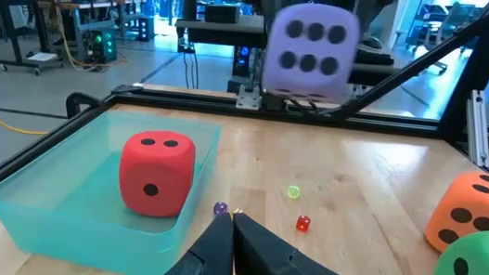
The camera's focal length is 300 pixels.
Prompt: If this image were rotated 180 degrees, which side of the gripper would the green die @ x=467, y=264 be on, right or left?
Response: left

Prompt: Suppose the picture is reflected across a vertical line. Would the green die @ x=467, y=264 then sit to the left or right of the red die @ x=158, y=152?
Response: left

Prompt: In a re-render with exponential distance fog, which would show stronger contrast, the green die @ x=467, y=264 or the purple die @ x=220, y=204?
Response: the green die

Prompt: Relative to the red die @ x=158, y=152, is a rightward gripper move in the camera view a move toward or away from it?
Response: away from

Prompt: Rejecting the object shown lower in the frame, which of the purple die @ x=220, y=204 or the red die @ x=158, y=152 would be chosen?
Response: the red die

